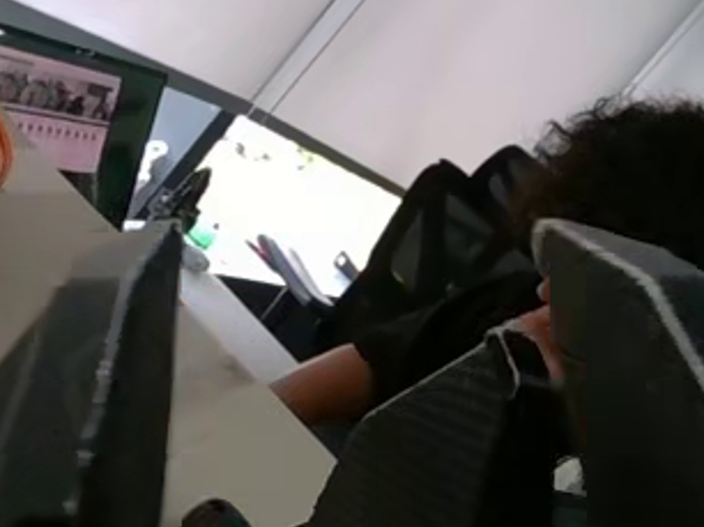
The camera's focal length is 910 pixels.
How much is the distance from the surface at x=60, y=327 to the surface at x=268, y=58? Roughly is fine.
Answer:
About 144 centimeters
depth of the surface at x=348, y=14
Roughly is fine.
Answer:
About 153 centimeters
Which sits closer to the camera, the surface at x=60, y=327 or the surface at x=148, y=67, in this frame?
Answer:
The surface at x=60, y=327
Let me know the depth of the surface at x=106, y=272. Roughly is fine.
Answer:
About 8 centimeters
